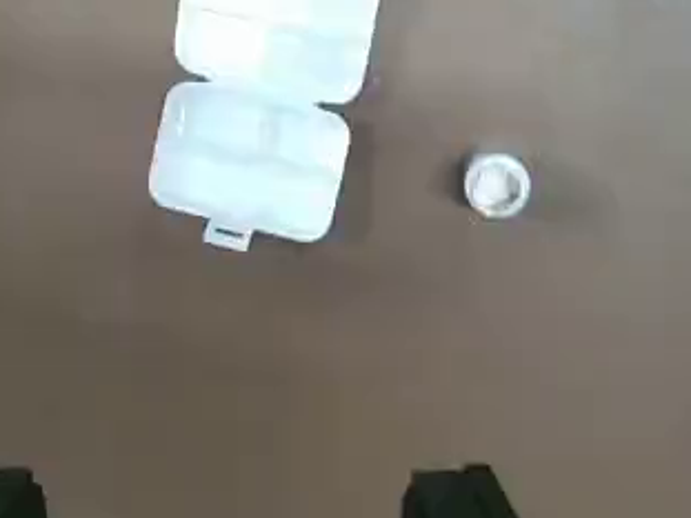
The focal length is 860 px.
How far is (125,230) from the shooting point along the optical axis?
52.9 centimetres

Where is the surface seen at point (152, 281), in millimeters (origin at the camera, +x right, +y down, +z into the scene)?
(-122, 14, 535)

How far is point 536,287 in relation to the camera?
1.659 feet

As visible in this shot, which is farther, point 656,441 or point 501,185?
point 656,441

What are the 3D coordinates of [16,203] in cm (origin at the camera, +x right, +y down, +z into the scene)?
(-21.0, -3.5, 53.4)

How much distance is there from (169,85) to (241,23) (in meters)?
0.062

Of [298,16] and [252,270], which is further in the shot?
[252,270]

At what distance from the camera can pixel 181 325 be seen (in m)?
0.540

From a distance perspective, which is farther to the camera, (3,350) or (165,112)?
(3,350)

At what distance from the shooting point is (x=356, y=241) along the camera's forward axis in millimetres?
512

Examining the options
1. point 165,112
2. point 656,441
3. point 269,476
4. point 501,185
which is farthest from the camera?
point 269,476

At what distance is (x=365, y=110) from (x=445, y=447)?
0.212m

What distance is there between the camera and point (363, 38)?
46.3 centimetres

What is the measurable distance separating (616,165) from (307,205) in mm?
172

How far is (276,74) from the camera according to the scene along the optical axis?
0.478 metres

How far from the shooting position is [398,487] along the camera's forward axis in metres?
0.550

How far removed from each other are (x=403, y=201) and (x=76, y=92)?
0.684 feet

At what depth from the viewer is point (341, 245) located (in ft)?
1.686

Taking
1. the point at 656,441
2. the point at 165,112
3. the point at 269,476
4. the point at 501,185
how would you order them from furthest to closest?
the point at 269,476, the point at 656,441, the point at 165,112, the point at 501,185

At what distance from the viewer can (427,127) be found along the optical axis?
49.0cm

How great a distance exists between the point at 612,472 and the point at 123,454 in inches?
12.13

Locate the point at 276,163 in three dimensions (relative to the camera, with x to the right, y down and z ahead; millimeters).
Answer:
(-40, -55, 491)

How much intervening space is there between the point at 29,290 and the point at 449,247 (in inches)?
10.63
